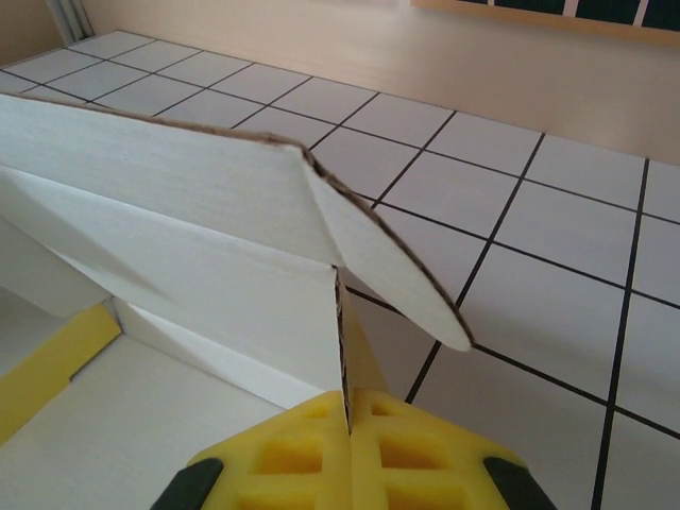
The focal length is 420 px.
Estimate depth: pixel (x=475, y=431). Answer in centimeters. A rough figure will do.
around 23 cm
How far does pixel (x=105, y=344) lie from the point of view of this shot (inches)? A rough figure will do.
around 10 in
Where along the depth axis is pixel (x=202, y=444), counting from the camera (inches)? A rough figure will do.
around 9 in
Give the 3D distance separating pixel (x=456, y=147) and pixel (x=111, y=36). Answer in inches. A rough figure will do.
around 24 in
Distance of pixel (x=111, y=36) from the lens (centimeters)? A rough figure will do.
around 68 cm
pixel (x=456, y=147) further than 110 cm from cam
nope
